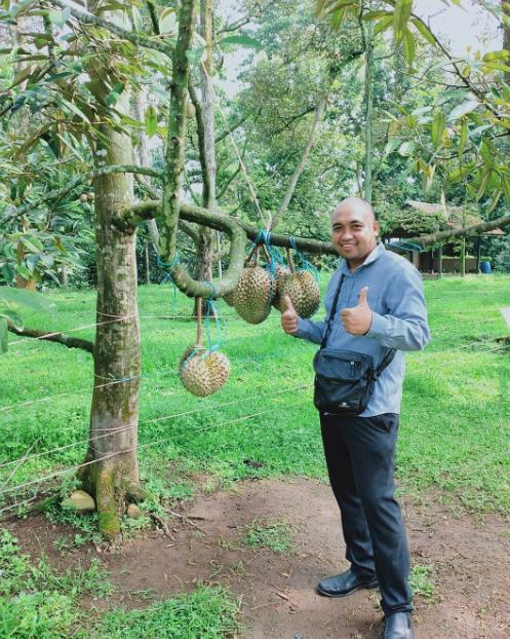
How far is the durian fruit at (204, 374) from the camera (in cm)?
216.0
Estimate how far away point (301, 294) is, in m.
2.19
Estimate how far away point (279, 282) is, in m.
2.24
